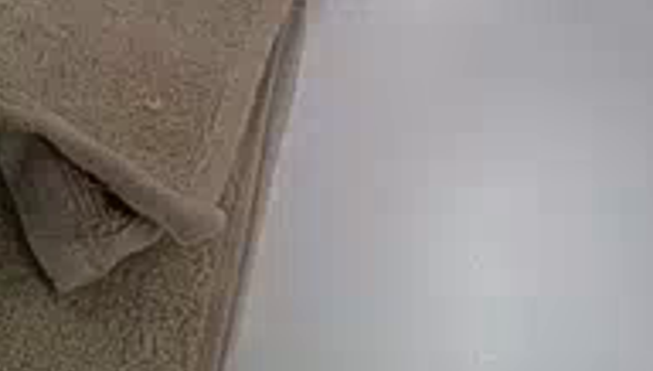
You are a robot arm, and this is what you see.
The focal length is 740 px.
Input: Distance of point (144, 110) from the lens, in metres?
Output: 0.225 m.
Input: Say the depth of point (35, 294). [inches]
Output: 7.4 in.
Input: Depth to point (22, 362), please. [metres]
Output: 0.178 m.
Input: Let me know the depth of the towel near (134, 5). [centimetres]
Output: 24.8 cm.
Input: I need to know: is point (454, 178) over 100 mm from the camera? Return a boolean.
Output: True
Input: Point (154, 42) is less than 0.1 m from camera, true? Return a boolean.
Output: False
